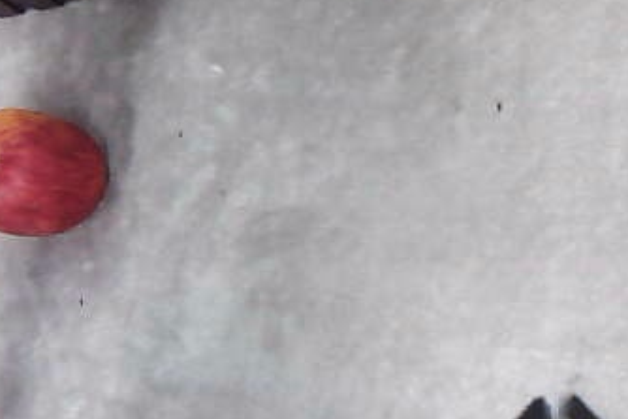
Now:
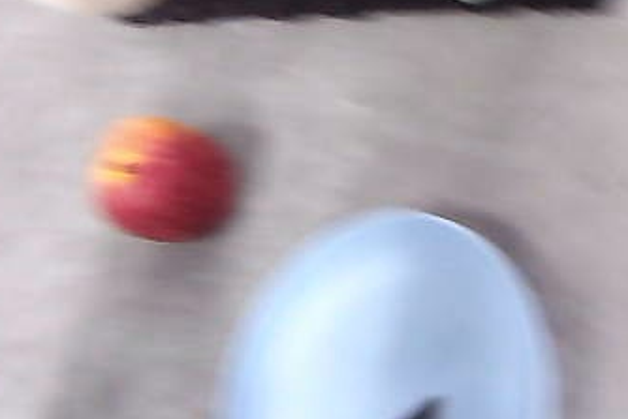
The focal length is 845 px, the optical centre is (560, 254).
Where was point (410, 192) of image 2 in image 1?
[279, 145]
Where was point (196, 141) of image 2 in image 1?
[54, 125]
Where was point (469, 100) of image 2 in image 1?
[324, 43]
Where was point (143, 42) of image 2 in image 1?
out of view
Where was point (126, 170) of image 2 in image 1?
out of view
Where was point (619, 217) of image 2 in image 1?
[482, 135]
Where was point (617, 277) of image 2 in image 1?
[487, 194]
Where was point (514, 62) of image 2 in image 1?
out of view
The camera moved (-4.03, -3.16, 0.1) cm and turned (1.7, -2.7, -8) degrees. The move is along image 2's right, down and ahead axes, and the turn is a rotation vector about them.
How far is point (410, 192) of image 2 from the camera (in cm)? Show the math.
Same point in image 1: (279, 145)
Lens distortion: small
Corrected for the turn = (279, 145) rotated by (-1.7, 2.7, 8) degrees = (339, 137)
Shift in x = 339 - 410 = -71 px
Pixels from centre = 339 - 560 = -221 px
Depth = (focal length × move right - pixels from centre × move ahead) / shift = (845 × (-4.03) - (-221) × 0.1) / (-71) = (-3405.35 - (-22.1)) / (-71) = -3383.25 / (-71) = 47.7 cm
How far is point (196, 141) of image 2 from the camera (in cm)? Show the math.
Same point in image 1: (54, 125)
Lens distortion: small
Corrected for the turn = (54, 125) rotated by (-1.7, 2.7, 8) degrees = (129, 89)
Shift in x = 129 - 196 = -67 px
Pixels from centre = 129 - 560 = -431 px
Depth = (focal length × move right - pixels from centre × move ahead) / shift = (845 × (-4.03) - (-431) × 0.1) / (-67) = (-3405.35 - (-43.1)) / (-67) = -3362.25 / (-67) = 50.2 cm
